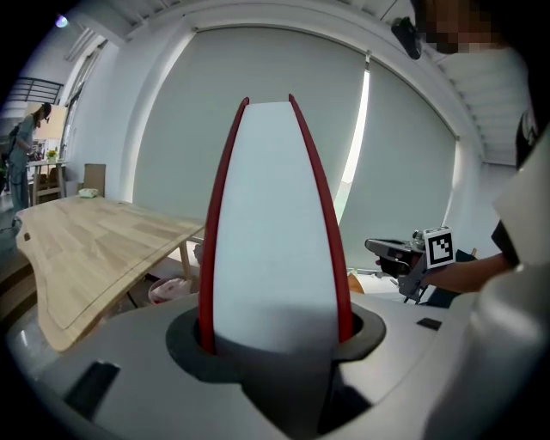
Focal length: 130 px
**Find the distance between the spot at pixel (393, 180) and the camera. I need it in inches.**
roughly 33.9 inches

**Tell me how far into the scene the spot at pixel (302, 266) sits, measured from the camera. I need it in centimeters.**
roughly 6.1 centimeters

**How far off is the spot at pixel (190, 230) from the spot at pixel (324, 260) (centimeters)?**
roughly 68.4 centimeters

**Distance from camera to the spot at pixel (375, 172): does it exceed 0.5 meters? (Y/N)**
Y

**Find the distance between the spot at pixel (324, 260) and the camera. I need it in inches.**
roughly 2.4 inches

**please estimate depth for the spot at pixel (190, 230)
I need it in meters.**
roughly 0.577 meters

